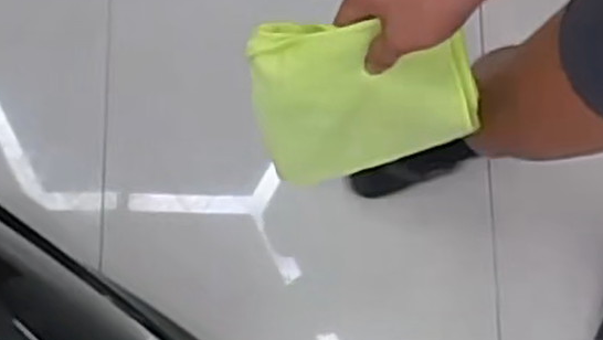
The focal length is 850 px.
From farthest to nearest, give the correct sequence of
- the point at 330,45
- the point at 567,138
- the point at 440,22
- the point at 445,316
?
the point at 445,316 → the point at 567,138 → the point at 330,45 → the point at 440,22

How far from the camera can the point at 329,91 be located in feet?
2.227

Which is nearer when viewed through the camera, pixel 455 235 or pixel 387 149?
pixel 387 149

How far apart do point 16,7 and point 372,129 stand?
784 mm

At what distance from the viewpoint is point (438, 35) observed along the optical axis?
593 millimetres

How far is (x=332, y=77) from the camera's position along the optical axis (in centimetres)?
67.0

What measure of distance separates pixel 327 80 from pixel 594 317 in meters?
0.834

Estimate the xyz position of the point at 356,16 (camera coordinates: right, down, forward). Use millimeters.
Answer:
(41, -116, 636)

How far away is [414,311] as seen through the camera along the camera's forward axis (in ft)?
4.398

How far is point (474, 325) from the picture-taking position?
133.6 cm

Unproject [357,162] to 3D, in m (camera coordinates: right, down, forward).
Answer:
(0.051, -0.007, 0.785)

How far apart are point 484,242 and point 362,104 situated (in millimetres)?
725

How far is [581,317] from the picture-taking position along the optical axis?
4.361ft

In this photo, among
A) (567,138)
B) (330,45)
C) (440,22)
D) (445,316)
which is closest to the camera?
(440,22)

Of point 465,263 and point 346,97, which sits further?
point 465,263

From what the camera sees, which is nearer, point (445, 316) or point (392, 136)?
point (392, 136)

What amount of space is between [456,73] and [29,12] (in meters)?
0.840

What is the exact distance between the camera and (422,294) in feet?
4.419

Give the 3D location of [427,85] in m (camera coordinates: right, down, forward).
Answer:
(0.101, -0.067, 0.676)

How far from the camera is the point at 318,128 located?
2.389ft

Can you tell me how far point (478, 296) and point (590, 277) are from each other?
175 mm

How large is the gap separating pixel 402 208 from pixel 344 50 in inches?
28.66

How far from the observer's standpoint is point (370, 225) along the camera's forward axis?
4.432 feet
